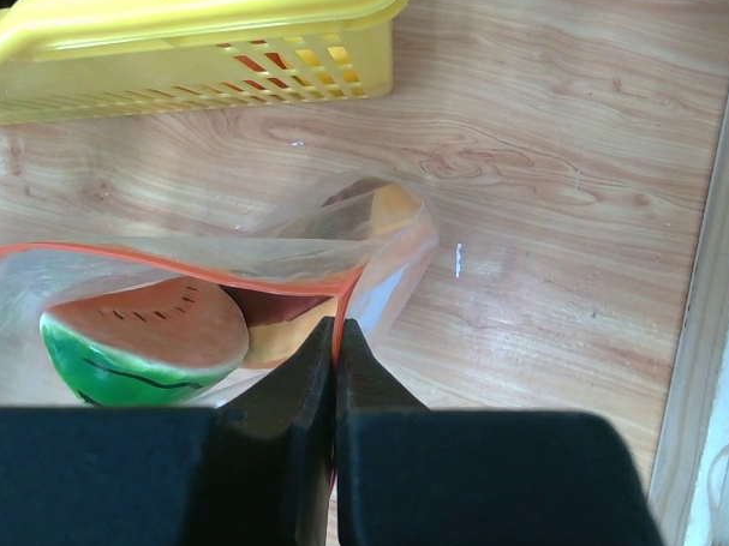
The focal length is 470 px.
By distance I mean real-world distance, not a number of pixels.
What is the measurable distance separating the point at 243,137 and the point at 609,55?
0.919 ft

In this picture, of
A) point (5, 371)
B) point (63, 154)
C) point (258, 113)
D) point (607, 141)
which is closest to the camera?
point (607, 141)

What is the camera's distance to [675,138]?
1.075 ft

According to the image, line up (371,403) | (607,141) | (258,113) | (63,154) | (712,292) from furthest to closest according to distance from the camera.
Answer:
1. (63,154)
2. (258,113)
3. (607,141)
4. (712,292)
5. (371,403)

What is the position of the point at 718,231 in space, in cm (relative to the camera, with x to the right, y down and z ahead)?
(23.6, -2.8, 31.0)

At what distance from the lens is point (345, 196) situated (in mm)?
367

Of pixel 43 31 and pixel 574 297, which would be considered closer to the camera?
pixel 43 31

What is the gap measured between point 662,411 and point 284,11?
1.230ft

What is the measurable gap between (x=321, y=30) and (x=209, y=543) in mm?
144

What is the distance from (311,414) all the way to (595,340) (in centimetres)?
33.2

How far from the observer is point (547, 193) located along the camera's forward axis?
0.34 m

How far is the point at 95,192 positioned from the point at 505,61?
35.6 centimetres

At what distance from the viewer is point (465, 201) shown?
355 millimetres

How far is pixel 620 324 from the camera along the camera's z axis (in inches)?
13.68

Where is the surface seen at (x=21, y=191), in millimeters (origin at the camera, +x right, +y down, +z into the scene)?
(-313, -74, 416)

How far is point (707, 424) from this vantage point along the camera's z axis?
0.976ft

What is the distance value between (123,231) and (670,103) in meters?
0.44

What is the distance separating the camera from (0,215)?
42.2cm

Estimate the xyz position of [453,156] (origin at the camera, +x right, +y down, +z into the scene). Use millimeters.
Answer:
(67, -88, 353)

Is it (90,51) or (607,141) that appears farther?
(607,141)

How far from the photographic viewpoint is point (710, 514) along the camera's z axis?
30.2cm

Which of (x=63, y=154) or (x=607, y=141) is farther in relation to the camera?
(x=63, y=154)

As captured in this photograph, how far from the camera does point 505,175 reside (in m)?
0.35
